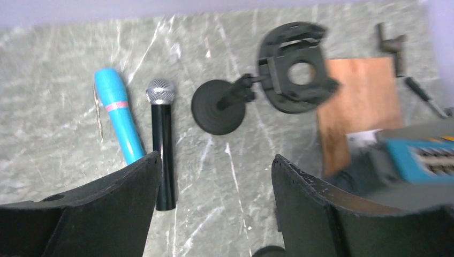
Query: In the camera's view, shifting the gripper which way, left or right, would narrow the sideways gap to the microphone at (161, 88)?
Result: left
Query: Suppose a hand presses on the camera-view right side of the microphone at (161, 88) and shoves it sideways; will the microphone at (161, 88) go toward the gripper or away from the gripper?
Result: away from the gripper
